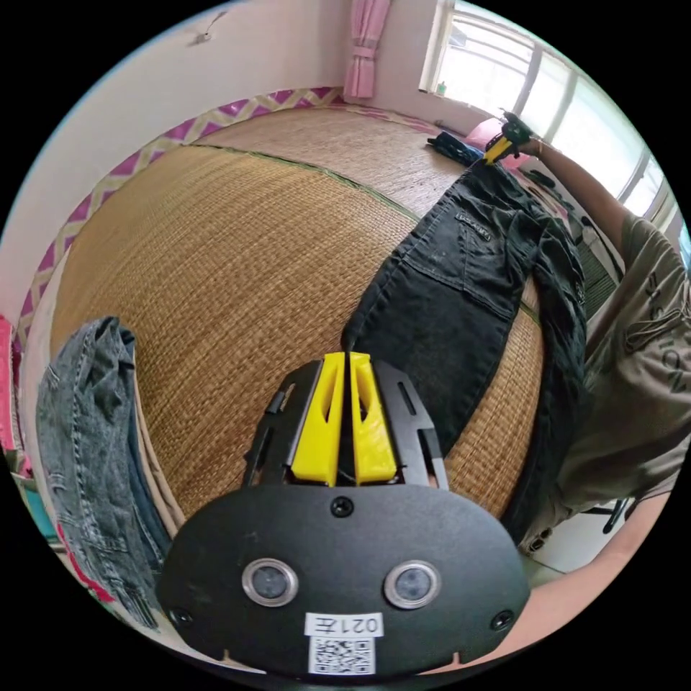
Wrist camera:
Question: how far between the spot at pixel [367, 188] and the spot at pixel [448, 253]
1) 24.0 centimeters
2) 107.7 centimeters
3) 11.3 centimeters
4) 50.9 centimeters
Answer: 1) 24.0 centimeters

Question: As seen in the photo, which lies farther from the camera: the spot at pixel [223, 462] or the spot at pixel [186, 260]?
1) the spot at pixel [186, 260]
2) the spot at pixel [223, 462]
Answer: 1) the spot at pixel [186, 260]

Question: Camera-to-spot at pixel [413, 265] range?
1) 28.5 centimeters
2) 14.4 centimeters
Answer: 1) 28.5 centimeters

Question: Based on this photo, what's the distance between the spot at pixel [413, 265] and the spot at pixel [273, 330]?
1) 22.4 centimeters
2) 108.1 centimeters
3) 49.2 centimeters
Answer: 1) 22.4 centimeters

